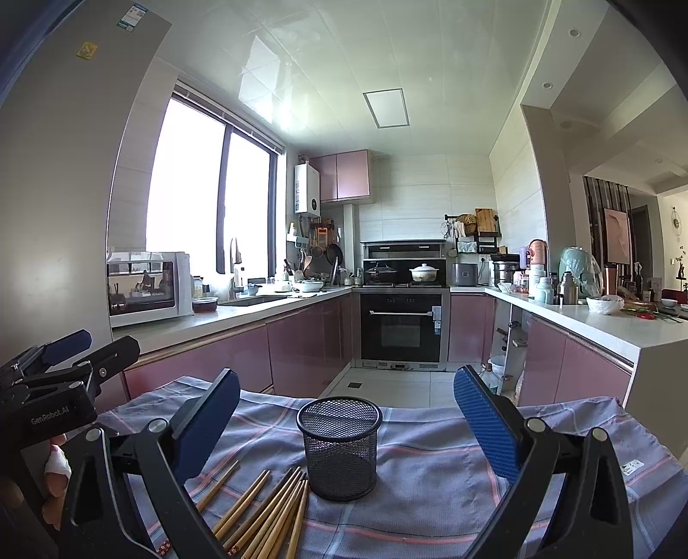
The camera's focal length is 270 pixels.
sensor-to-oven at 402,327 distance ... 2.381 metres
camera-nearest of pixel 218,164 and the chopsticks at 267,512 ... the chopsticks at 267,512
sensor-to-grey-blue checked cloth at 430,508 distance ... 0.201 metres
